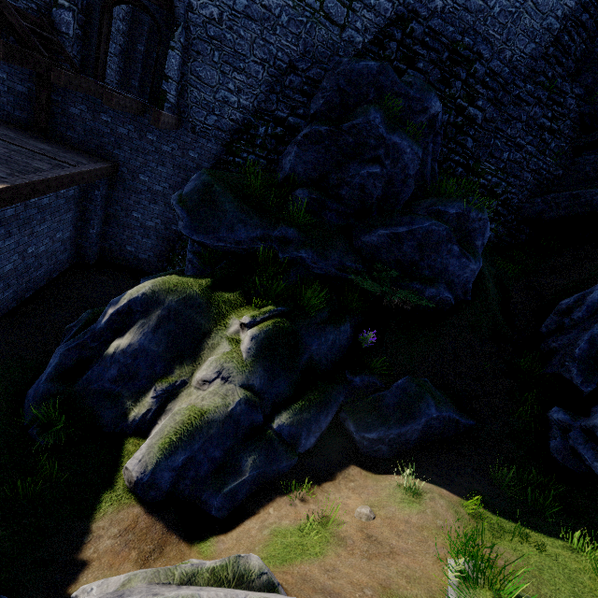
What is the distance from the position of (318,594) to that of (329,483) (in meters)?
3.10

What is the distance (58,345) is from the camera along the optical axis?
7852 mm

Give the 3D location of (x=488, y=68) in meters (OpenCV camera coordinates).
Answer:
(7.29, -8.87, 11.52)

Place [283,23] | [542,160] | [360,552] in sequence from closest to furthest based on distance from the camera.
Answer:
[360,552], [283,23], [542,160]

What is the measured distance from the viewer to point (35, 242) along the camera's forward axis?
8664mm

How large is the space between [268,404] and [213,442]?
1.29m

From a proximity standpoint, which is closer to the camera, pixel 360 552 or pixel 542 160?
pixel 360 552

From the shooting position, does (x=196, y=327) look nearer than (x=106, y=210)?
Yes

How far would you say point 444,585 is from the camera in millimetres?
3844

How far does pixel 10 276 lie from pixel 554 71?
20.4 metres

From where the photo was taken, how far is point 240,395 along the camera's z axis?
6020mm

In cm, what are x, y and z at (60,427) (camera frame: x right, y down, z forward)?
(-452, 243, 566)

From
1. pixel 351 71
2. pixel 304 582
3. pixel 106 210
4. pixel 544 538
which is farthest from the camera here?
pixel 106 210

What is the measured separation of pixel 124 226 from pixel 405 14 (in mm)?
13084

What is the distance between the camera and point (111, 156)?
11.0 metres

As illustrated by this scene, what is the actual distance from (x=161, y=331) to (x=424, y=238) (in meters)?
7.63

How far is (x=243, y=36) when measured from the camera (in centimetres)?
1017

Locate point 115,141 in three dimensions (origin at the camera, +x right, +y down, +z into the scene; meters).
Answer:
(-6.65, -5.71, 10.84)

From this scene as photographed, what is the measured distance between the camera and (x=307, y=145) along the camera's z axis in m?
9.25

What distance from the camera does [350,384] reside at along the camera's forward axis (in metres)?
7.65

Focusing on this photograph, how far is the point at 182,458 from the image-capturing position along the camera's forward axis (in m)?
5.32

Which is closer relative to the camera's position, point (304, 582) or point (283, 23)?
point (304, 582)

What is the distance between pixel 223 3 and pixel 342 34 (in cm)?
408
